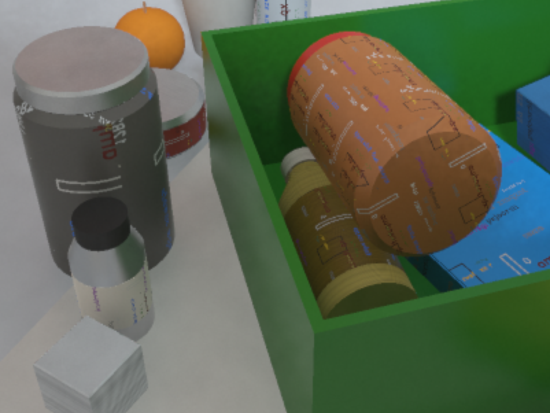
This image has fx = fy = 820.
Not the pixel distance, the real one: how far is point column 14, row 132 from the block seen at column 92, row 376? Roughly is fine. 29 cm
Range to point column 320, row 113? Roughly is fine. 47 cm
depth from camera for the cup seen at column 218, row 2
Roughly is fine. 68 cm
How far is point column 380, row 181 to the cup seen at column 218, row 2? Roughly is fine. 33 cm
Camera-to-block seen at column 92, row 376 range? Roughly is fine. 44 cm
